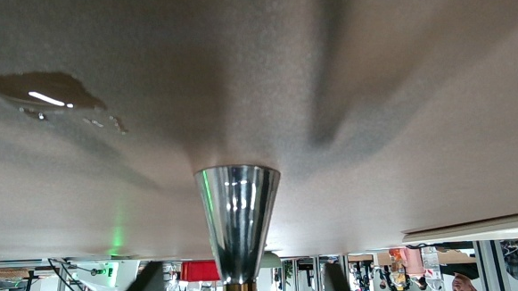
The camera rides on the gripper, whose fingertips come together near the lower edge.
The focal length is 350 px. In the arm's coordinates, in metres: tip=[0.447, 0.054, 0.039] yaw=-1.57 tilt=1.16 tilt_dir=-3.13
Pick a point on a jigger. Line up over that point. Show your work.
Jigger: at (237, 192)
Where the gripper would land: (239, 183)
Error right in the image ≈ 0.001 m
Error up in the image ≈ 0.029 m, after correcting for the viewing angle (in raw pixels, the point is below the landing spot)
Image right, in the arm's axes = (cos(yaw), sin(yaw)) = (cos(-1.57), sin(-1.57)) = (0.001, -1.000)
Image up, in the arm's axes = (-sin(yaw), cos(yaw)) = (1.000, 0.001)
Move = error right × image right + error up × image up = 0.001 × (0.001, -1.000) + 0.029 × (1.000, 0.001) = (0.029, -0.001) m
Target = tip + move = (0.447, 0.054) + (0.029, -0.001) = (0.476, 0.053) m
Length of the move = √(0.029² + (-0.001)²) = 0.029 m
Lined up before moving (within 0.02 m)? 0.029 ≥ 0.02, so no
